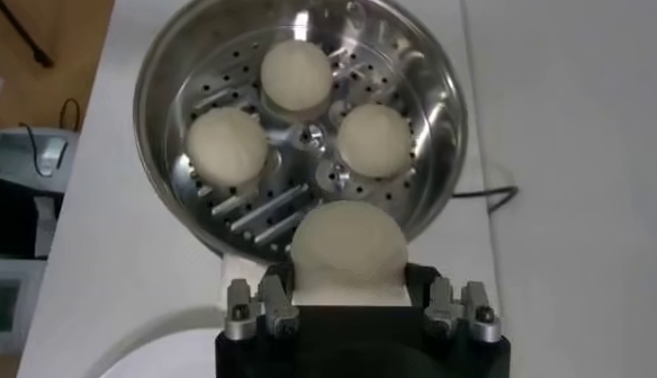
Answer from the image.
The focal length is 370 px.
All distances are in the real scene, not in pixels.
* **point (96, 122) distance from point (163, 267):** 234 mm
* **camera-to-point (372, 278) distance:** 214 mm
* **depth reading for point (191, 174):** 368 mm
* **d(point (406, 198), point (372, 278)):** 186 mm
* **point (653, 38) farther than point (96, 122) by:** 183 mm
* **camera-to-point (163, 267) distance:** 476 mm
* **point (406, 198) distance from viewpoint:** 386 mm
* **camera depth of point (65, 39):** 1370 mm
